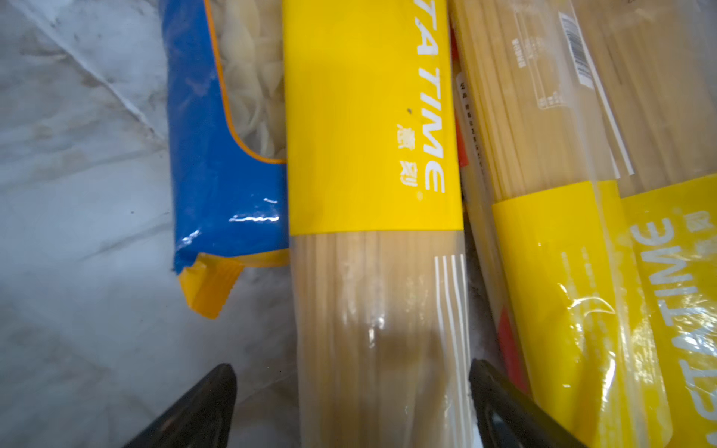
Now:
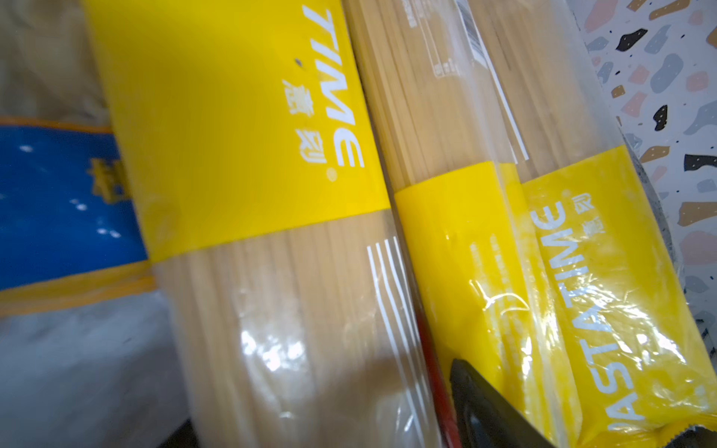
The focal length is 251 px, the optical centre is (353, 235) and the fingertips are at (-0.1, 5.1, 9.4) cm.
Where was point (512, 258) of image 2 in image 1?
[602, 268]
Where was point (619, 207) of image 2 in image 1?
out of view
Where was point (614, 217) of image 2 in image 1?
out of view
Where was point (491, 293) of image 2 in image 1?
[577, 295]
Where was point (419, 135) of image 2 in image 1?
[519, 157]
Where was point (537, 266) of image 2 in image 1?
[633, 280]
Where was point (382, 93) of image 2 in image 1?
[488, 121]
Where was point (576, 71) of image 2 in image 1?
[705, 82]
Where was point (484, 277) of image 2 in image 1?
[571, 281]
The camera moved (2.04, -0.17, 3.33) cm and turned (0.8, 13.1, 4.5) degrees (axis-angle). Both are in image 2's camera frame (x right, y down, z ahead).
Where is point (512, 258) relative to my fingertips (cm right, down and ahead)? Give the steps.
Same point in image 1: (602, 268)
Lens distortion: small
With the camera's turn undone = (602, 268) rotated by (-0.8, -13.1, -4.5) degrees = (510, 251)
Shift in y = 251 - 258 = -7 px, too small to triangulate
Depth ≈ 9.6 cm
Right of the camera = (x - centre x) · depth / focal length = (512 - 353) · 9.6 / 251 = 6.1 cm
Down from the camera = (y - centre y) · depth / focal length = (258 - 235) · 9.6 / 251 = 0.9 cm
Offset = (right, down, depth) - fingertips = (6.1, 0.9, 9.6) - (-0.1, 5.1, 9.4) = (6.2, -4.2, 0.2) cm
Between the fingers? no
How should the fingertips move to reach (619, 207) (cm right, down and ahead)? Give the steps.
Same point in image 1: out of view, so can't triangulate
Depth ≈ 13.6 cm
Right of the camera = (x - centre x) · depth / focal length = (619 - 353) · 13.6 / 251 = 14.4 cm
Down from the camera = (y - centre y) · depth / focal length = (207 - 235) · 13.6 / 251 = -1.5 cm
Offset = (right, down, depth) - fingertips = (14.4, -1.5, 13.6) - (-0.1, 5.1, 9.4) = (14.5, -6.6, 4.2) cm
Between the fingers? no
